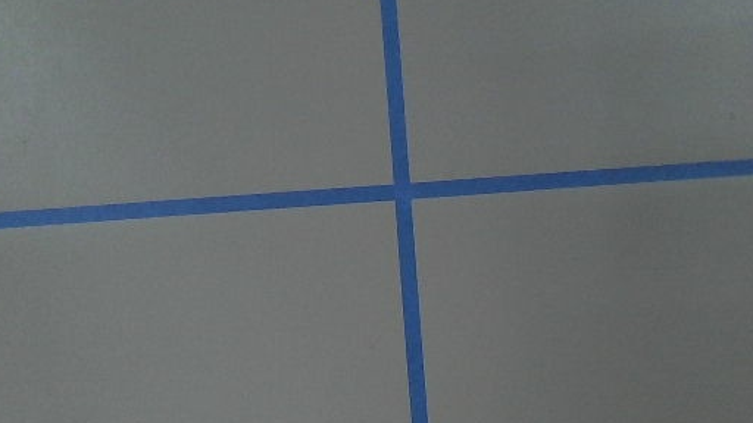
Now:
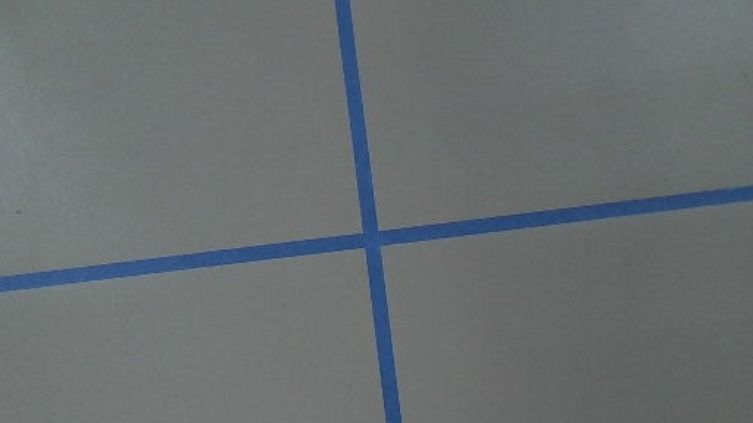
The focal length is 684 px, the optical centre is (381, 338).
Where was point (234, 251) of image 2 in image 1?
[255, 197]
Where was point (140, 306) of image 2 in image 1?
[152, 250]
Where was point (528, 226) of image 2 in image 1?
[569, 187]
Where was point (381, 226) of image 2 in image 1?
[413, 178]
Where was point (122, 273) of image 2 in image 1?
[134, 215]
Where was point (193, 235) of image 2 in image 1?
[211, 177]
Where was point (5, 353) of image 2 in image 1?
[6, 293]
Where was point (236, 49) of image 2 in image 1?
out of view
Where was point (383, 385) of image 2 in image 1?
[407, 347]
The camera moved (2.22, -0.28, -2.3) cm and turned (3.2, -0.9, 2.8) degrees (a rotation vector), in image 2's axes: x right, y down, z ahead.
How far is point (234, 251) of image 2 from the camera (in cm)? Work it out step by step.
Same point in image 1: (255, 197)
Lens distortion: small
Corrected for the turn = (255, 197) rotated by (-3.2, 0.9, -2.8) degrees = (262, 243)
Parallax in x = 262 - 234 = 28 px
Pixels from centre = 262 - 381 = -119 px
Depth = (focal length · move right - pixels from centre · move ahead) / parallax = (684 · 2.22 - (-119) · (-2.3)) / 28 = (1518.48 - 273.7) / 28 = 1244.78 / 28 = 44.5 cm
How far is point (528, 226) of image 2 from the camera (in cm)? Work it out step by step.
Same point in image 1: (569, 187)
Lens distortion: small
Corrected for the turn = (569, 187) rotated by (-3.2, 0.9, -2.8) degrees = (572, 217)
Parallax in x = 572 - 528 = 44 px
Pixels from centre = 572 - 381 = 191 px
Depth = (focal length · move right - pixels from centre · move ahead) / parallax = (684 · 2.22 - 191 · (-2.3)) / 44 = (1518.48 - (-439.3)) / 44 = 1957.78 / 44 = 44.5 cm
